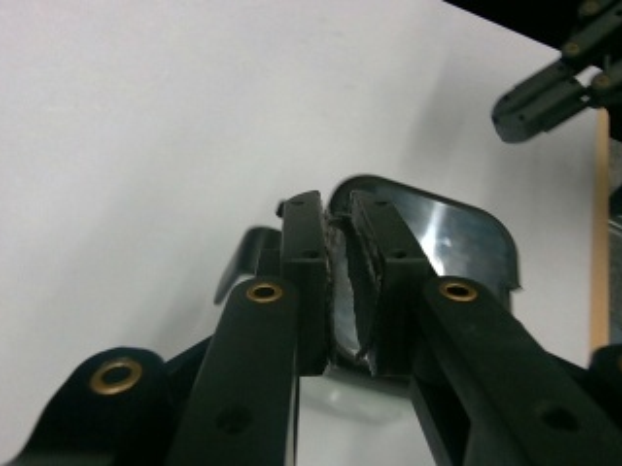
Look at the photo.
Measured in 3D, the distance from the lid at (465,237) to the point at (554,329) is 138 mm.
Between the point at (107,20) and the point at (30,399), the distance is 242 mm.
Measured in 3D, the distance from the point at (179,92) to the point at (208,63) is 34 mm.
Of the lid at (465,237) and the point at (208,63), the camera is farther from the point at (208,63).
